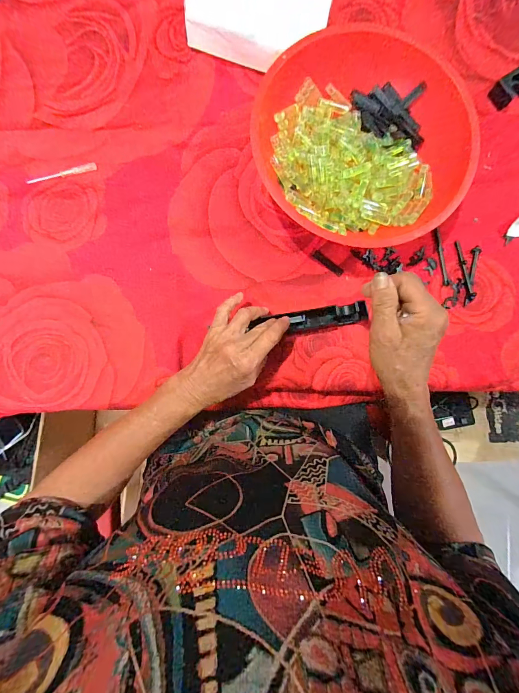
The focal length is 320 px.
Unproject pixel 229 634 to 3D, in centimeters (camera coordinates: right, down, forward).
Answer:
(-1.5, 14.5, 16.1)

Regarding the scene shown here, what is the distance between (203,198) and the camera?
41.2 cm

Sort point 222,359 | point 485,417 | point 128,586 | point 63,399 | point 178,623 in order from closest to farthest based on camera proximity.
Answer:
1. point 178,623
2. point 128,586
3. point 222,359
4. point 63,399
5. point 485,417

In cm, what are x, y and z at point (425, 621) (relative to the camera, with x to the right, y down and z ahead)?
(10.1, 16.8, 19.4)

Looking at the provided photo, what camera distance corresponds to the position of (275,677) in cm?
14.6

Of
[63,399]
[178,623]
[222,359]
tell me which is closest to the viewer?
[178,623]

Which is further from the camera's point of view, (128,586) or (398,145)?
(398,145)

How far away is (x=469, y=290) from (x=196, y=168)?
39.2 cm

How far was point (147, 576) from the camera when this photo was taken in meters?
0.194

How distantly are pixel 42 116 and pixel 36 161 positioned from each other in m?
0.064

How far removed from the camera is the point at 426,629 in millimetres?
189

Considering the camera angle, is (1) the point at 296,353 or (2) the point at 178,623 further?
(1) the point at 296,353

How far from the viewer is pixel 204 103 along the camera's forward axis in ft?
1.387

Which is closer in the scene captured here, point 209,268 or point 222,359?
point 222,359

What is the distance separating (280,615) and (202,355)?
0.240 meters

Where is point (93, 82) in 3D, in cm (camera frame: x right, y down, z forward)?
(-22.3, -35.4, 42.7)

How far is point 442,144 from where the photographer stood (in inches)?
15.03

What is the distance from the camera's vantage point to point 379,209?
392 millimetres

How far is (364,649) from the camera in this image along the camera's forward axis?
0.545 feet

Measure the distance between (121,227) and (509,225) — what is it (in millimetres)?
511

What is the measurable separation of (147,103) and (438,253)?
0.437 metres

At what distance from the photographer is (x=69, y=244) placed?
1.348 feet

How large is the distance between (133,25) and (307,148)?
0.303 meters
